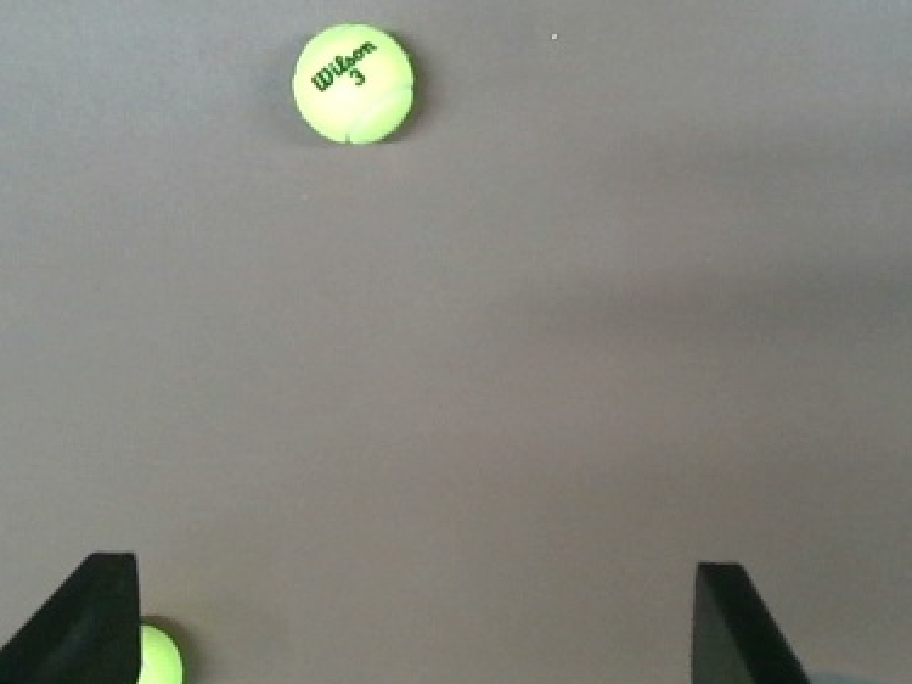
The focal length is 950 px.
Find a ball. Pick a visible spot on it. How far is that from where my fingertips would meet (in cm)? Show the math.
Where the fingertips would meet: pixel (417, 615), depth ≈ 16.4 cm
Ball: pixel (353, 83), depth ≈ 52.3 cm
Ahead = object depth - fingertip depth = 52.3 - 16.4 = 35.9 cm
Right of the fingertips ≈ -5.8 cm
Down from the fingertips ≈ -15.9 cm
Total distance = sqrt(ahead^2 + right^2 + down^2) = sqrt(35.9^2 + (-5.8)^2 + (-15.9)^2) = 39.7 cm
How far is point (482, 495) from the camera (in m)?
0.635
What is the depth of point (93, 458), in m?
0.630
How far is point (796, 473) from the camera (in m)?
0.631
